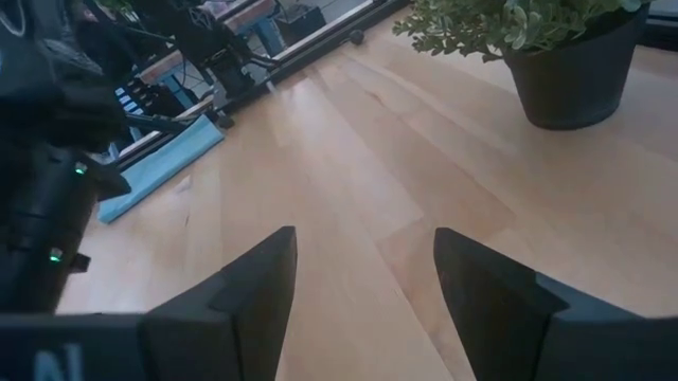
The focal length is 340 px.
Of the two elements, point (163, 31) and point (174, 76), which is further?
point (174, 76)

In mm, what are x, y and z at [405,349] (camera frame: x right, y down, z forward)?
(40, 95, 199)

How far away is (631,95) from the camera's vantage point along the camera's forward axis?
10.25 inches

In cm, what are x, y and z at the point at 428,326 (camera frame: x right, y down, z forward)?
(5.5, 8.3, 20.3)

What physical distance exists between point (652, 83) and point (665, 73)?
1.3 centimetres

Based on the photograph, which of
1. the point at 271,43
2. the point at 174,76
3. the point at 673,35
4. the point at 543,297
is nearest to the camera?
the point at 543,297

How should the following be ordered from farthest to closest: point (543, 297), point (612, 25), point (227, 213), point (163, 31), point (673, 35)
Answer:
point (163, 31) > point (227, 213) > point (673, 35) > point (612, 25) > point (543, 297)

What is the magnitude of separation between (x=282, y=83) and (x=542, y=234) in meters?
0.557

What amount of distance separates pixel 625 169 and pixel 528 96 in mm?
83

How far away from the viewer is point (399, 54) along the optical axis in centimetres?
51.1

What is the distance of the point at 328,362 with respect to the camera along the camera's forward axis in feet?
0.703

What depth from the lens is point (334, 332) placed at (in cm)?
22.8

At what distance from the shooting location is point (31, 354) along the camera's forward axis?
0.034m

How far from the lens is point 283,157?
0.440 metres

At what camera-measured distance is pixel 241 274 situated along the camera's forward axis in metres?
0.072

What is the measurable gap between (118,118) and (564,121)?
34.9cm

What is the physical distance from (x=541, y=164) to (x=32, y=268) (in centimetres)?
33.3

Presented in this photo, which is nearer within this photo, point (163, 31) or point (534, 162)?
point (534, 162)

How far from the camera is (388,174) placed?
0.323m

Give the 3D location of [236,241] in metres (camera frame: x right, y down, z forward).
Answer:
(-0.104, 0.056, 0.352)

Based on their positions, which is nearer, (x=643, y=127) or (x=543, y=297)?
(x=543, y=297)

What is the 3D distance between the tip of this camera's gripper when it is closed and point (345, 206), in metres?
0.206

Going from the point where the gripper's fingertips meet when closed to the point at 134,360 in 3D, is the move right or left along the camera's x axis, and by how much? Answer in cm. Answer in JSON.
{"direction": "left", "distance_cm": 3.1}

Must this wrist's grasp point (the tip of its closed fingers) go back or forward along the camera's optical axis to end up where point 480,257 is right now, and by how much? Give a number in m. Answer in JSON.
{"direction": "back", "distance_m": 0.028}

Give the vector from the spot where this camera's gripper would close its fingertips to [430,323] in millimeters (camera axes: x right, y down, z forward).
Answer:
(45, 63, 95)

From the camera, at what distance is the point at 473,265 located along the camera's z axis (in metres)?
0.081

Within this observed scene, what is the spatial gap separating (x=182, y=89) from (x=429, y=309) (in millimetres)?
1960
